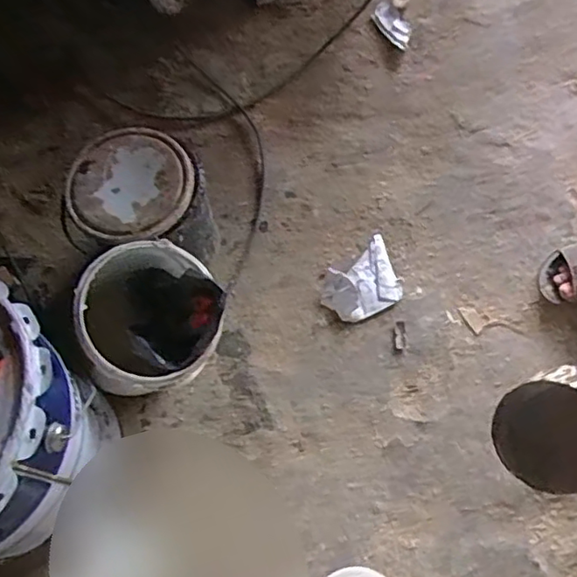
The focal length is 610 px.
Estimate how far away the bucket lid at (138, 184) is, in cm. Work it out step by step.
Edges: (64, 185), (195, 184)
Physical size ≈ 17.9 cm
Size in the image = √((195 - 64)² + (185 - 184)²) = 131 px
Distance from the camera = focal length · physical size / size in the image = 610 · 17.9 / 131 = 83.4 cm
